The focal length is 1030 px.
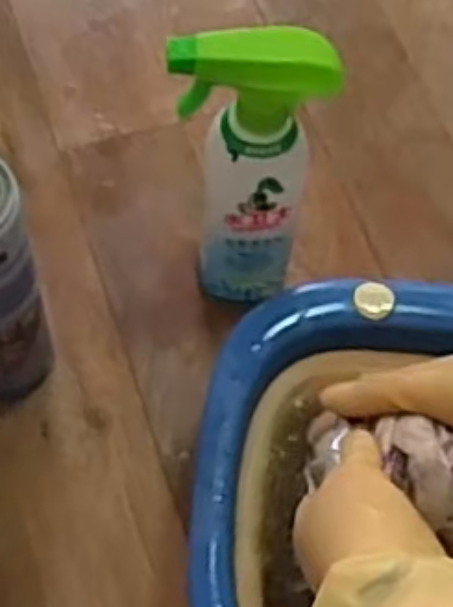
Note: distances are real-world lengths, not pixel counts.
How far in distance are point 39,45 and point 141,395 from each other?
322 mm

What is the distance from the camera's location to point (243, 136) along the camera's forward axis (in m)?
0.603

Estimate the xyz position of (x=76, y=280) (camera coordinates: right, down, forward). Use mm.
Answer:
(-107, -16, 733)

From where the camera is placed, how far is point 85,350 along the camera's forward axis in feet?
2.319

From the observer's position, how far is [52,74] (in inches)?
32.49

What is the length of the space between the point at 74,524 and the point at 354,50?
1.474ft

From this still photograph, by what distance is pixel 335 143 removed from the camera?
0.794 metres

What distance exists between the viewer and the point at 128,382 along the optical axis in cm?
70.0

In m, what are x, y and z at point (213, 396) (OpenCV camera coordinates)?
(-0.008, 0.054, 0.591)

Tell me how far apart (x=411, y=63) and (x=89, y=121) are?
26.5 centimetres

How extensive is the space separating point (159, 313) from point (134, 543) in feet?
0.549

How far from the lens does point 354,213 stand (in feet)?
2.511

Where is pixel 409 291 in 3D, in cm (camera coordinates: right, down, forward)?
(11.1, -0.7, 62.9)

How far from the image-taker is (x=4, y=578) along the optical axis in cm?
62.0

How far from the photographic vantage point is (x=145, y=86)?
2.739 feet

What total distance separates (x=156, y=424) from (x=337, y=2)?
1.347 feet

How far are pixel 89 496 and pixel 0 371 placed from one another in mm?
99

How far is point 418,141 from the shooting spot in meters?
0.809
